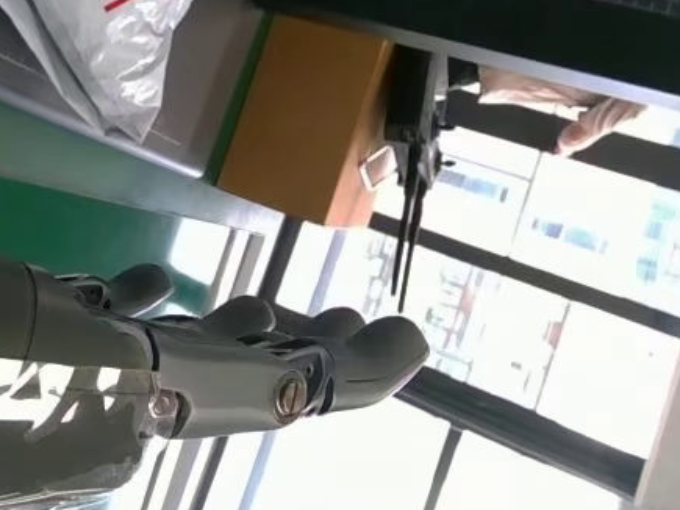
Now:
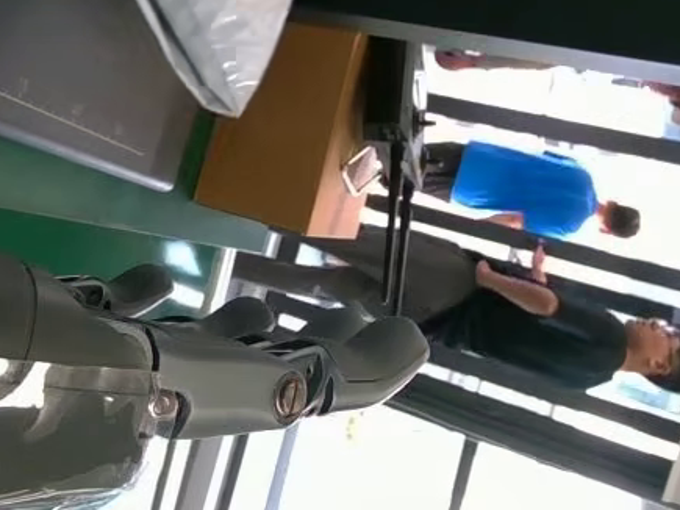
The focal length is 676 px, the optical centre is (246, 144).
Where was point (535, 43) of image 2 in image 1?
[556, 66]
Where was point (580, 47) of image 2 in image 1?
[599, 74]
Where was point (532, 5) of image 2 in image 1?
[558, 30]
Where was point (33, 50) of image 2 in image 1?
hidden
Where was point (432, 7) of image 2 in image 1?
[458, 23]
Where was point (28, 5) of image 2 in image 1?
hidden
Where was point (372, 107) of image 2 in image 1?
[395, 109]
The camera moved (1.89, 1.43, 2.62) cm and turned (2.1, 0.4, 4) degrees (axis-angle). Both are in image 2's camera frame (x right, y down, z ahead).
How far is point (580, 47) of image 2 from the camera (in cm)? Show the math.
Same point in image 1: (599, 74)
Lens distortion: small
Corrected for the turn = (599, 74) rotated by (-2.1, -0.4, -4) degrees = (587, 75)
Shift in y = 75 - 47 = 28 px
Pixels from centre = 75 - 144 = -69 px
Depth = (focal length * move down - pixels from centre * move ahead) / shift = (676 * 1.43 - (-69) * 2.62) / 28 = (966.68 - (-180.78)) / 28 = 1147.46 / 28 = 41.0 cm
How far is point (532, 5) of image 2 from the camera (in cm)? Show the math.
Same point in image 1: (558, 30)
Lens distortion: small
Corrected for the turn = (558, 30) rotated by (-2.1, -0.4, -4) degrees = (543, 35)
Shift in y = 35 - 5 = 30 px
Pixels from centre = 35 - 144 = -109 px
Depth = (focal length * move down - pixels from centre * move ahead) / shift = (676 * 1.43 - (-109) * 2.62) / 30 = (966.68 - (-285.58)) / 30 = 1252.26 / 30 = 41.7 cm
